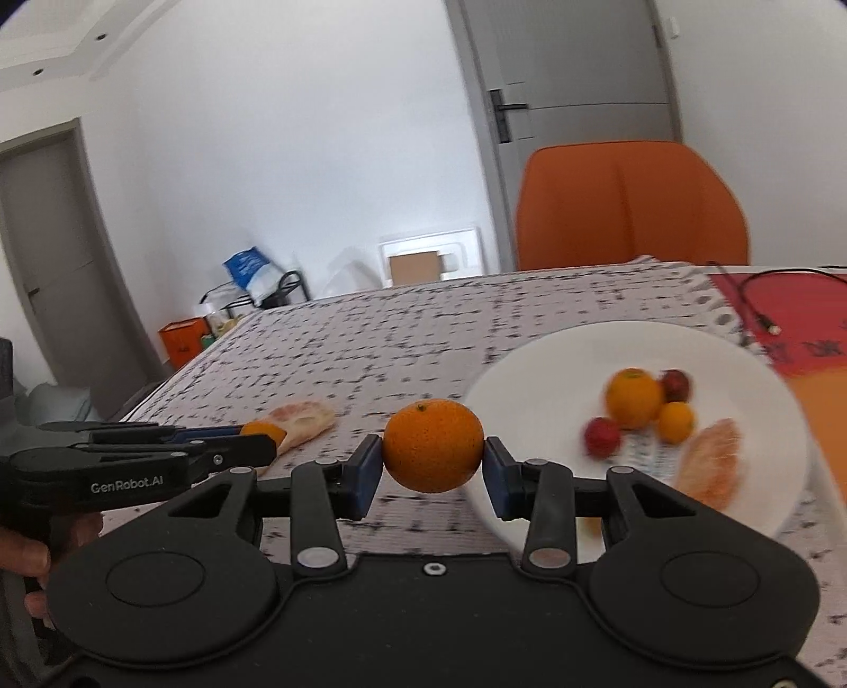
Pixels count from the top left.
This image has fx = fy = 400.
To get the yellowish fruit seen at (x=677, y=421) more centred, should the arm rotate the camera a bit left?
no
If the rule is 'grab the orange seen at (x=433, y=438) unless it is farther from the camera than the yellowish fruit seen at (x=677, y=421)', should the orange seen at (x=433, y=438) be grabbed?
yes
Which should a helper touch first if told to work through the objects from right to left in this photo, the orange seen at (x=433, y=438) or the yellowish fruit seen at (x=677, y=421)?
the yellowish fruit
